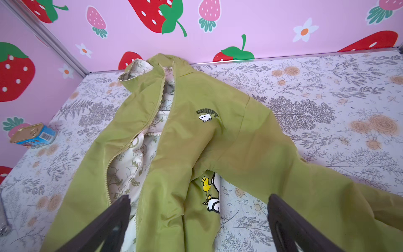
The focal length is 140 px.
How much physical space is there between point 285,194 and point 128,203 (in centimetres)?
24.6

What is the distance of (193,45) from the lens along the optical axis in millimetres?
515

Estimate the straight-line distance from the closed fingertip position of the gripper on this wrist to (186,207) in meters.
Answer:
0.197

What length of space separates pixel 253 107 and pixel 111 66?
676 mm

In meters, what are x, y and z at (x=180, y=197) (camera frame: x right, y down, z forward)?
(-0.033, 0.126, 0.255)

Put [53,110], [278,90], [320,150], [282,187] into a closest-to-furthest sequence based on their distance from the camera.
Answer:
[282,187] → [320,150] → [278,90] → [53,110]

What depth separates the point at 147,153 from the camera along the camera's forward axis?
1.235ft

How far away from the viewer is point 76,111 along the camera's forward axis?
0.543m

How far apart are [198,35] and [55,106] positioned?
66.9 centimetres

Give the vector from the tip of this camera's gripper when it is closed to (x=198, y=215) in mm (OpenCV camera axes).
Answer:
(0, 105, 161)

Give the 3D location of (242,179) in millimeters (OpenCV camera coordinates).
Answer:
(80, 98, 260)

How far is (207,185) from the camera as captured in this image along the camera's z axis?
280 mm

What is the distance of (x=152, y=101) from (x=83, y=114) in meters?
0.311

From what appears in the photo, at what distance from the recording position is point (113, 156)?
30.2 cm

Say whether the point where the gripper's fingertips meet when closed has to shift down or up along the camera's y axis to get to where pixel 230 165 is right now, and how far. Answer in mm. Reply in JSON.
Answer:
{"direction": "down", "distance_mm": 25}

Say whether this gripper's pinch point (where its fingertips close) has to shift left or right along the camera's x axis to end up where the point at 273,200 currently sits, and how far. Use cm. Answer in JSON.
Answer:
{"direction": "right", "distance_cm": 4.7}

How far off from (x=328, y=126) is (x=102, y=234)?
1.384 feet

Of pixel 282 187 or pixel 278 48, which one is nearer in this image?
pixel 282 187

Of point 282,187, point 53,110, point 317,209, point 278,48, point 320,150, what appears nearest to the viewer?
point 317,209

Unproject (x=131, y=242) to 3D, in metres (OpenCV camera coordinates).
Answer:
(-0.122, 0.201, 0.253)

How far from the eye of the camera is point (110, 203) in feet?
0.843

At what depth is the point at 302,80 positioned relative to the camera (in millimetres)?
396

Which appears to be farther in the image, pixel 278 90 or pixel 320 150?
pixel 278 90

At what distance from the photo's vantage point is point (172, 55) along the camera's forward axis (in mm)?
561

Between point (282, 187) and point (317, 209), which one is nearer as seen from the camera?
point (317, 209)

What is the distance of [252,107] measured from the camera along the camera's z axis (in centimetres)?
31.0

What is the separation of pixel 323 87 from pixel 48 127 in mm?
849
